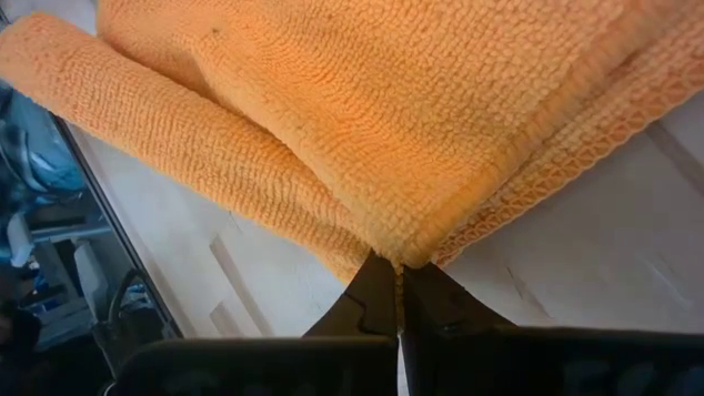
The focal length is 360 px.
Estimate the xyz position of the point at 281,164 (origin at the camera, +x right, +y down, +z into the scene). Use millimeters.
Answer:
(-23, -11, 118)

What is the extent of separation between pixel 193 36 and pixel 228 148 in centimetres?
5.0

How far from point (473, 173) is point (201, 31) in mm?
111

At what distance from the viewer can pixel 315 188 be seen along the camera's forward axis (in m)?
0.114

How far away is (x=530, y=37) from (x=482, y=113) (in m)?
0.021

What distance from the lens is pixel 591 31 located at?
82 mm

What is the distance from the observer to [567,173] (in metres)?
0.089

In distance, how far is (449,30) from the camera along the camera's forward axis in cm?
9.7

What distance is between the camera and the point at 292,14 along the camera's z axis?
12.1cm

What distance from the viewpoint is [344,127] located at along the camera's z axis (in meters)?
0.112

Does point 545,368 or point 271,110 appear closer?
point 545,368

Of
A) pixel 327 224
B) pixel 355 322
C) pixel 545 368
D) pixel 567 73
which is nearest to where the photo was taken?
pixel 545 368

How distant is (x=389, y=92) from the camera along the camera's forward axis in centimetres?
10.9

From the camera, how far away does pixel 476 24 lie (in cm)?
9.3

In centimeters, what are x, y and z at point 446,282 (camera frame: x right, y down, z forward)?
(2.1, 1.9, 7.9)

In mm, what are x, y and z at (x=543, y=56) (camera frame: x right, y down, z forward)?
(47, -35, 88)

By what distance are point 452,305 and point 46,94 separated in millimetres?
150

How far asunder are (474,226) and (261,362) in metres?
0.079

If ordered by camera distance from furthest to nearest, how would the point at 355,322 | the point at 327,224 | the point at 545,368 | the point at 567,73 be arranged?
the point at 327,224 > the point at 567,73 > the point at 355,322 > the point at 545,368

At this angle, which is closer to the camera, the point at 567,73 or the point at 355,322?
the point at 355,322

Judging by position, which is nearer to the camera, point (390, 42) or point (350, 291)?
point (350, 291)

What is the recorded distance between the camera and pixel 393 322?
0.209 feet

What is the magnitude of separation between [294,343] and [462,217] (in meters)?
0.072
